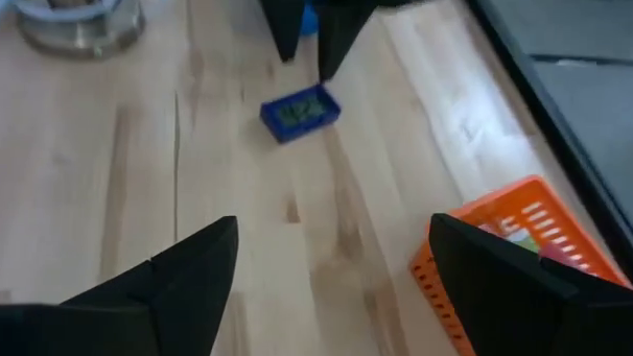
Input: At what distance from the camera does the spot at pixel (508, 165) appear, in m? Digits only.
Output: 0.330
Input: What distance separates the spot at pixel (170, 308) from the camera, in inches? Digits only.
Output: 2.5
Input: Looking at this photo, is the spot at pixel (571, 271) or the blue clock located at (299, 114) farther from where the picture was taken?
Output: blue clock located at (299, 114)
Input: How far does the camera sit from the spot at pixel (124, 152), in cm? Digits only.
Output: 25.2
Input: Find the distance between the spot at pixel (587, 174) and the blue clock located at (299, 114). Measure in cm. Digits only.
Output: 28.1
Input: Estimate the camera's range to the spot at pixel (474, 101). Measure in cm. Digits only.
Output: 36.4
